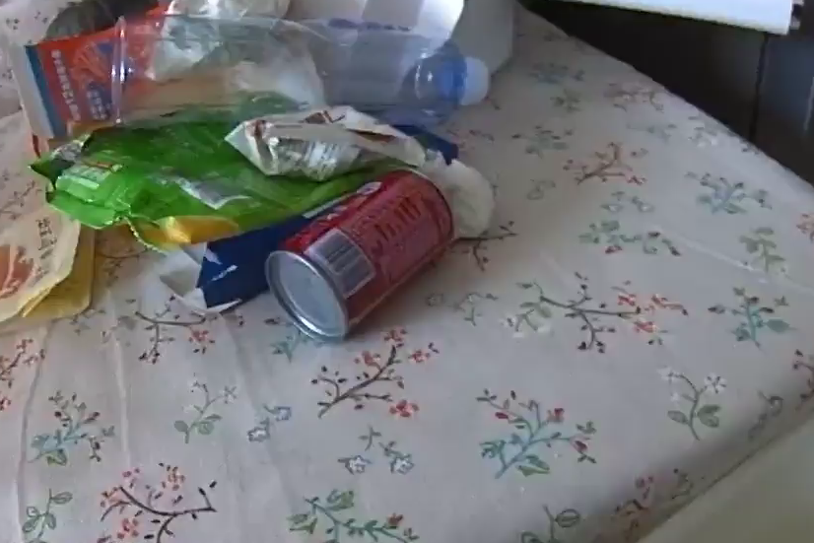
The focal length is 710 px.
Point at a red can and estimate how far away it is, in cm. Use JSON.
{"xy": [389, 230], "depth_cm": 32.8}
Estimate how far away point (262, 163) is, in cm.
34.9
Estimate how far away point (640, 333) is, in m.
0.334
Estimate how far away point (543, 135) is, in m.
0.475
